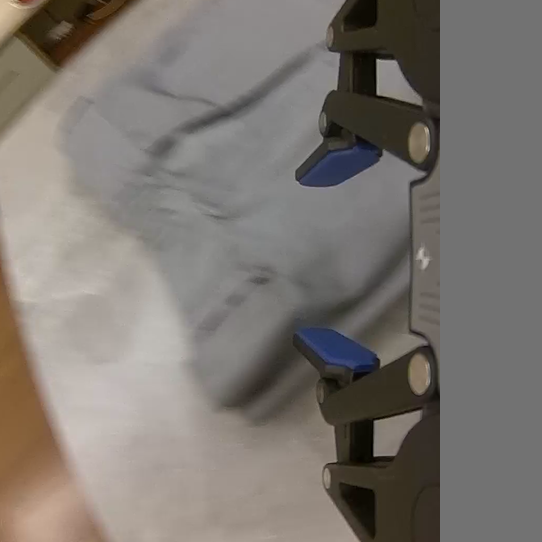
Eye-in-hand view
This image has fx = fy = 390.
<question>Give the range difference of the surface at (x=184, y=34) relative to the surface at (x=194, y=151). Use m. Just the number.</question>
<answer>0.075</answer>
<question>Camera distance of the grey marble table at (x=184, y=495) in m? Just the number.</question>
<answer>0.195</answer>
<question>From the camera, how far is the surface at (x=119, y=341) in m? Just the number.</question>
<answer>0.253</answer>
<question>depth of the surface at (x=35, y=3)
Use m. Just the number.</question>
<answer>1.109</answer>
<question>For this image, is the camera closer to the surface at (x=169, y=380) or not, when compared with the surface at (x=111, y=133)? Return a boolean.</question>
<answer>true</answer>
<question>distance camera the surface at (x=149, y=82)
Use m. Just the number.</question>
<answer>0.349</answer>
